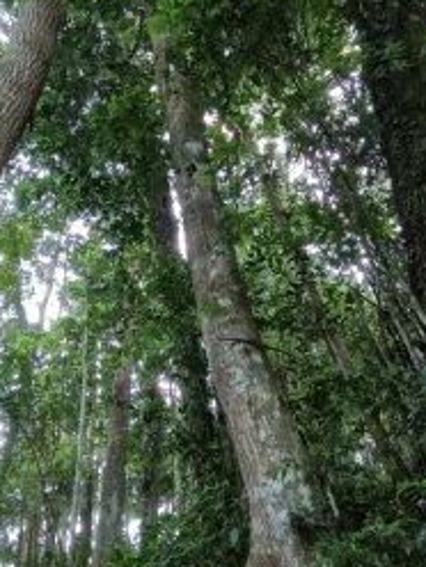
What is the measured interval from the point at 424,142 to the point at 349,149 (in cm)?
49

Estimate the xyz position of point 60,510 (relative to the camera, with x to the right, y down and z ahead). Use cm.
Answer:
(-299, 444, 1168)

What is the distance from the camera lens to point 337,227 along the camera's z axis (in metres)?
4.17

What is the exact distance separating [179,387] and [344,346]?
2.32m

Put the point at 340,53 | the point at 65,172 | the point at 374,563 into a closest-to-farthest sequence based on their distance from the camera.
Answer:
the point at 374,563, the point at 340,53, the point at 65,172

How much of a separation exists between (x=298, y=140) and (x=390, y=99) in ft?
2.34

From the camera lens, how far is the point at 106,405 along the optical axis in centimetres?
989

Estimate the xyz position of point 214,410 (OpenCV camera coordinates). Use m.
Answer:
(-0.01, 1.25, 6.01)

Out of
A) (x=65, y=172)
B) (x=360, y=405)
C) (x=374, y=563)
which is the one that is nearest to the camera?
(x=374, y=563)

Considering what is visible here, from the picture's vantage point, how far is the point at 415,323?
3.73m

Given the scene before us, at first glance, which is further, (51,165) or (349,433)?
(51,165)

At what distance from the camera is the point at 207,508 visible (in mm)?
5223

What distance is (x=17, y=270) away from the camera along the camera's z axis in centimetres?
1089

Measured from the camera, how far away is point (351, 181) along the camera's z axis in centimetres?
429

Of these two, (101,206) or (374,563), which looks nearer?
(374,563)

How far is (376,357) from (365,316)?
0.97 ft

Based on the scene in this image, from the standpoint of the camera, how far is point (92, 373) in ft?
29.8

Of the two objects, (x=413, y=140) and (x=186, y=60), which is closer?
(x=413, y=140)

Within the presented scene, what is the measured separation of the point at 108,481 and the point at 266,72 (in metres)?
5.59

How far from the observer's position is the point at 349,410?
4.16 metres

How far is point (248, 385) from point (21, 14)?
4.52m

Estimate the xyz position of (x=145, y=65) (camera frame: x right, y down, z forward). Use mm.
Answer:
(-856, -2684, 7570)

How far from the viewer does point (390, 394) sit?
380 cm
